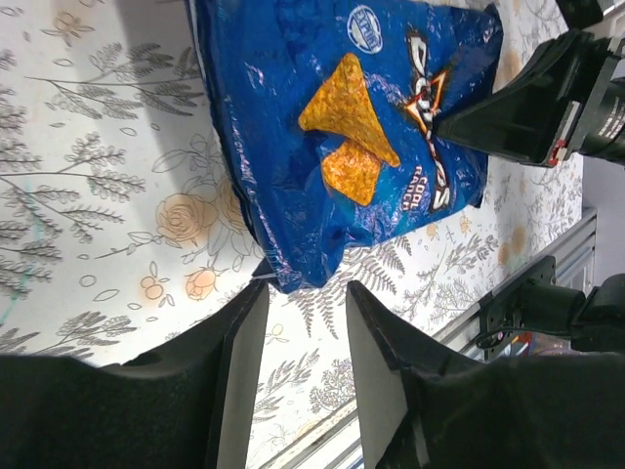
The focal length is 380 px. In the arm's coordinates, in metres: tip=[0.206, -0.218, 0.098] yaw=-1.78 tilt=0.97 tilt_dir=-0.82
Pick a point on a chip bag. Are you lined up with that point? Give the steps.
Chip bag: at (330, 92)
Going straight down, the gripper lands at: (208, 256)
Gap right in the picture ≈ 0.069 m
Gap up in the picture ≈ 0.097 m
Picture right, in the arm's axes = (cos(yaw), sin(yaw)) = (cos(-1.78), sin(-1.78)) = (-0.208, -0.978)
Picture up, in the arm's axes = (-sin(yaw), cos(yaw)) = (0.978, -0.208)
Move = gap right × picture right + gap up × picture up = 0.069 × (-0.208, -0.978) + 0.097 × (0.978, -0.208) = (0.081, -0.088) m
Target = tip + move = (0.206, -0.218) + (0.081, -0.088) = (0.287, -0.306) m
Distance to move = √(0.081² + (-0.088)²) = 0.120 m
Lined up (within 0.02 m)? 0.120 ≥ 0.02, so no
